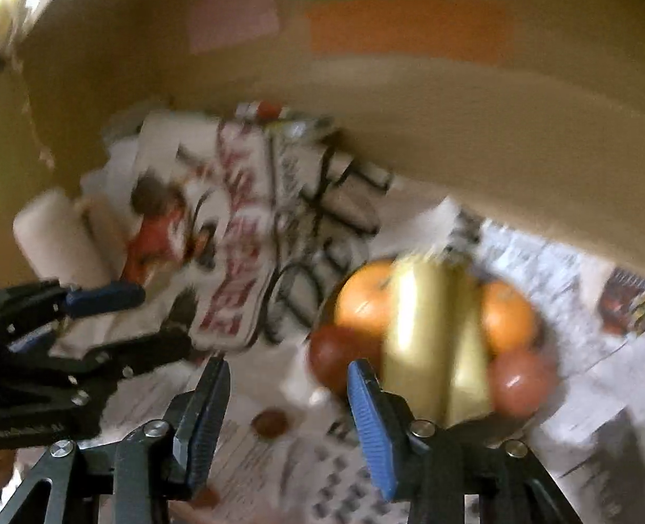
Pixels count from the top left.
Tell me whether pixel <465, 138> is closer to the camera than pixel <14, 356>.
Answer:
no
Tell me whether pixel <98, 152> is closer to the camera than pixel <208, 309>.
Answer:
no
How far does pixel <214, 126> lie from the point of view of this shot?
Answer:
Somewhere near 273 millimeters.
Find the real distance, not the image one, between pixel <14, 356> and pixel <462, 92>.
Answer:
About 375 millimeters, straight-line.
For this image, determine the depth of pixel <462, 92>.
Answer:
Roughly 259 millimeters from the viewpoint.
